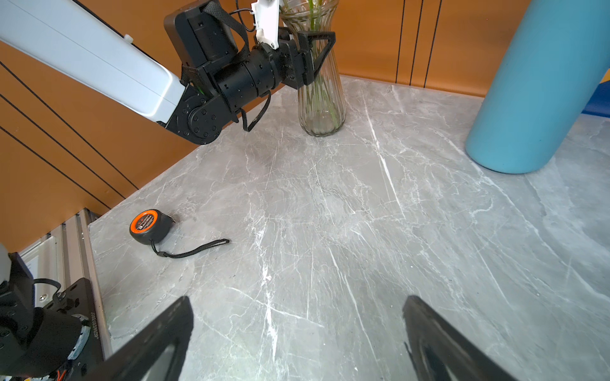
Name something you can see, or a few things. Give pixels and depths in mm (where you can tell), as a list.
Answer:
- smooth grey table [330,214]: 336 mm
- glass vase [321,98]

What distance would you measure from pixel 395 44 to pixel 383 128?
0.771 ft

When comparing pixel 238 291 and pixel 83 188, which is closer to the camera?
pixel 238 291

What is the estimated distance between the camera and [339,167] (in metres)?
0.398

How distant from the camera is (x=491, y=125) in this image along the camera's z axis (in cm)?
28.8

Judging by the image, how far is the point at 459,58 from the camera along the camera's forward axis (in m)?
0.453

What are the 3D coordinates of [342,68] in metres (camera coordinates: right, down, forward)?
(0.139, -0.339, 0.667)

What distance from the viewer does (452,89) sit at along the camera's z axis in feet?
1.623

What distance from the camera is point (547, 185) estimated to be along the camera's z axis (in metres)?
0.288

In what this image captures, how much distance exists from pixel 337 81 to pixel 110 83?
34.7 cm

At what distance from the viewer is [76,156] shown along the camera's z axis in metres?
0.462

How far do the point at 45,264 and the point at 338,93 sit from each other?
65.1 cm

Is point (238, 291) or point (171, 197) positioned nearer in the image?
point (238, 291)

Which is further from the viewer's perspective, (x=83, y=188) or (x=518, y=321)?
(x=83, y=188)

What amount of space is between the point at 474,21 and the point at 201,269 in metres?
0.635

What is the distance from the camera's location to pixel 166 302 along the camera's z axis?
30.6cm

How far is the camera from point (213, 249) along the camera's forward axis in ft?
1.132

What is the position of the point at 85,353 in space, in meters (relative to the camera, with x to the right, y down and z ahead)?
(-0.273, 0.206, 0.276)
